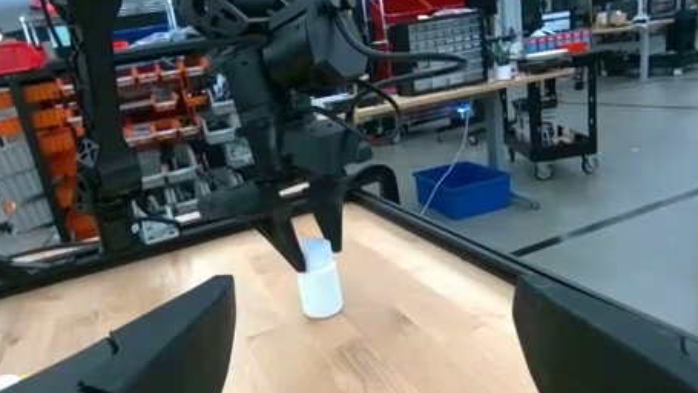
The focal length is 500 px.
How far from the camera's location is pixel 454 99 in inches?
103.43

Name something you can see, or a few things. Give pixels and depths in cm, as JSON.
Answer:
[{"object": "bottle", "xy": [321, 283], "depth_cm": 47.5}]

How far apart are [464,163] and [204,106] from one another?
1649 mm

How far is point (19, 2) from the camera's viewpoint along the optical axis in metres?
4.465

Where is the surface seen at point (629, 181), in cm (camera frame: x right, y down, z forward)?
(168.2, -8.5, 306.2)

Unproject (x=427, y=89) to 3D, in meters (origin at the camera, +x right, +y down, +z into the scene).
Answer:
(0.416, -0.570, 2.709)

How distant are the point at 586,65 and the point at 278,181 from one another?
308.2 centimetres

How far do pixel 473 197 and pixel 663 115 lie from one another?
272.5cm

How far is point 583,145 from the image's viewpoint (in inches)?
129.74

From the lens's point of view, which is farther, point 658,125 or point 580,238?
point 658,125

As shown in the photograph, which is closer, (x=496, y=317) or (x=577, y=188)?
(x=496, y=317)

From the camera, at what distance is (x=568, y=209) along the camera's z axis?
279.9 cm

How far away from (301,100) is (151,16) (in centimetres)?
346.7

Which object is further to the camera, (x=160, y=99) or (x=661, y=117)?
(x=661, y=117)

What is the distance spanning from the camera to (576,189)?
3.078 metres

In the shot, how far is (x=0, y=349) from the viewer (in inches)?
19.67

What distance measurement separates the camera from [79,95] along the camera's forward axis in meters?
0.622

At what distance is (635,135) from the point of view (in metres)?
4.073
